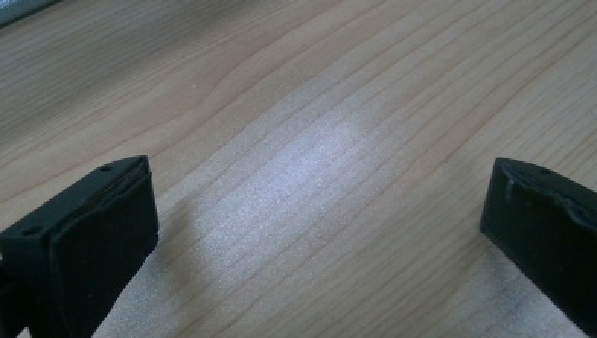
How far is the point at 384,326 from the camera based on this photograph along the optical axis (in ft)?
0.31

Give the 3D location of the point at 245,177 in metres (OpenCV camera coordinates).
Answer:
(-0.018, 0.003, 0.111)

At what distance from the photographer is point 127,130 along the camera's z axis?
0.12 m

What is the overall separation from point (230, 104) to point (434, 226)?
0.08m

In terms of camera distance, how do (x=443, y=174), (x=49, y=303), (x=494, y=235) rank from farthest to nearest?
(x=443, y=174) > (x=494, y=235) > (x=49, y=303)

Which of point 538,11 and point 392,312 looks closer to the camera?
point 392,312

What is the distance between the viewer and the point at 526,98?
12.2 cm

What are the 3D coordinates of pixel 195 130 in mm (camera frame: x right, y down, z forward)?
(-36, -14, 117)

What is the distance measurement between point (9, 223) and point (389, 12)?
6.21 inches

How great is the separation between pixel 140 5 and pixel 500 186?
15.0 centimetres

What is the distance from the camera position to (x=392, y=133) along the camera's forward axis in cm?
11.7

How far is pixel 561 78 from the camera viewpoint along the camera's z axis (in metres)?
0.13

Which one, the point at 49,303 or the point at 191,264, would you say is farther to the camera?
the point at 191,264

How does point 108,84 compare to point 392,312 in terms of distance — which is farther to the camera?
point 108,84

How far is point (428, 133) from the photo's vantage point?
11.7cm

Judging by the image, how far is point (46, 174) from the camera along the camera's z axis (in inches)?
4.38

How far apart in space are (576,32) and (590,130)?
46mm

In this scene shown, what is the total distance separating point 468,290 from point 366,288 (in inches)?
1.20

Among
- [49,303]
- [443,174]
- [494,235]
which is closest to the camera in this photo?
[49,303]

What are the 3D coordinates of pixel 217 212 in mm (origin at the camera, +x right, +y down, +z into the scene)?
(-26, 14, 106)

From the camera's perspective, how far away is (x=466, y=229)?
10.4 centimetres

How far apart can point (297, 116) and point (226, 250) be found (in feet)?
0.17

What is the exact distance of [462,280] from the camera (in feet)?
0.32
